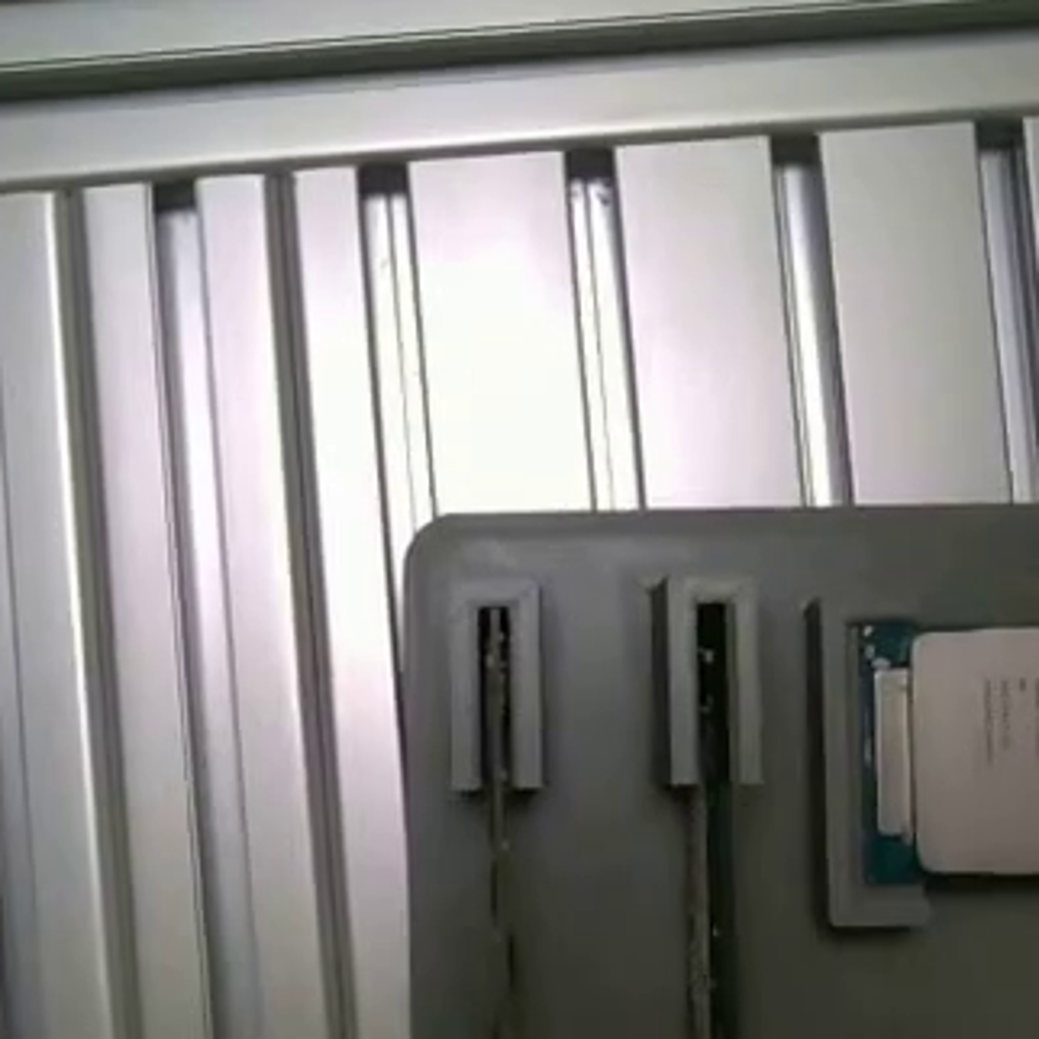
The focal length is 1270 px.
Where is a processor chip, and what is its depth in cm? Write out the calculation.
Position in the image: (1021, 711)
Endpoints: (1021, 630), (1021, 872)
Apparent size = 872 − 630 = 242 px
Physical size ≈ 4.2 cm
Distance = focal length × physical size ÷ apparent size = 1270 × 4.2 ÷ 242 = 22.0 cm
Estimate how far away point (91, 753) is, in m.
0.239
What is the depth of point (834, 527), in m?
0.233
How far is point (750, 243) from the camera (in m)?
0.243
